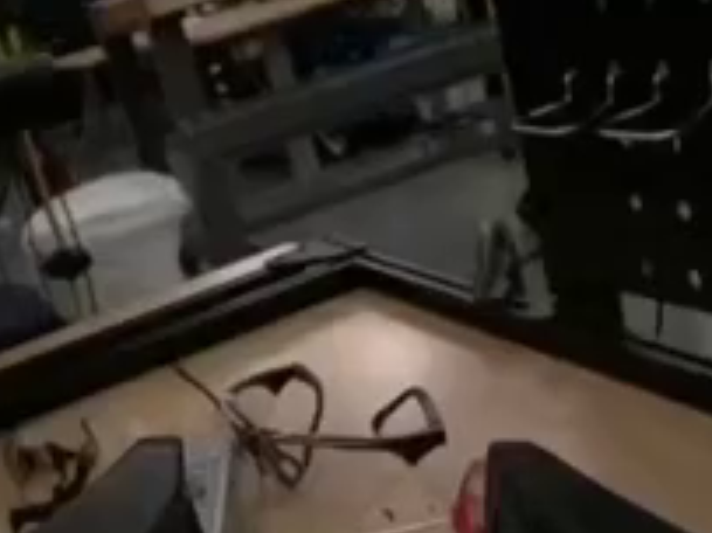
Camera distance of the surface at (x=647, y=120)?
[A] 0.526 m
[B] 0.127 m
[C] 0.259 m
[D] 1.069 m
[A]
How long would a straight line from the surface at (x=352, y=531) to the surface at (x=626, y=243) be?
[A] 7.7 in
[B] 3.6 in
[A]
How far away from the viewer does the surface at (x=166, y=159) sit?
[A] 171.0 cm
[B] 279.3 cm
[B]
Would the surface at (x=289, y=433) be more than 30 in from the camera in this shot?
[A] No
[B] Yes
[A]
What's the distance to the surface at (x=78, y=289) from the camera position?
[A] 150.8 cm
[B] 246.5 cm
[A]
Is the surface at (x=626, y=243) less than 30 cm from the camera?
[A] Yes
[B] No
[B]
